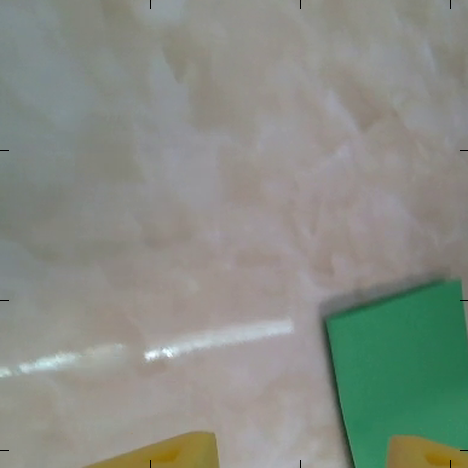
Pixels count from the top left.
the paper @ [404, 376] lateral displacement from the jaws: 5.1 cm to the right
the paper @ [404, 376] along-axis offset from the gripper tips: 12.5 cm
